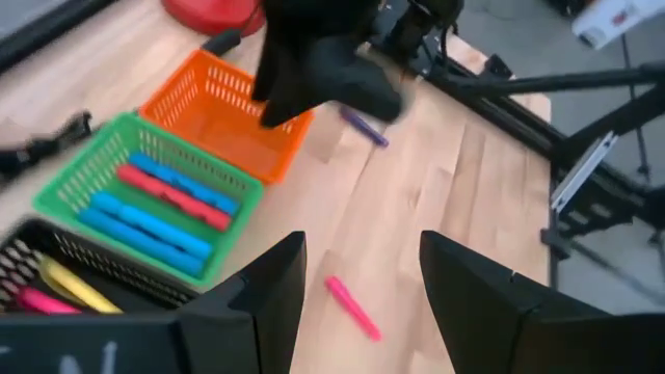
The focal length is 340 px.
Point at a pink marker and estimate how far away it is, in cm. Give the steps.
Location: (336, 286)
Edges: (328, 277), (377, 340)
Apparent size = sqrt((377 - 328)^2 + (340 - 277)^2) = 80 px
Real size: about 8.8 cm
Distance from the camera = focal length * real size / apparent size = 340 * 8.8 / 80 = 37.4 cm
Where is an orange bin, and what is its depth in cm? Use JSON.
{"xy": [202, 107], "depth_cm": 41.0}
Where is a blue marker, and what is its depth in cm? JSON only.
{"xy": [181, 182], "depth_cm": 34.8}
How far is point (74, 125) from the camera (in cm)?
33.1
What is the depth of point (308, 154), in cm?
44.2
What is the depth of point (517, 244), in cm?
51.7
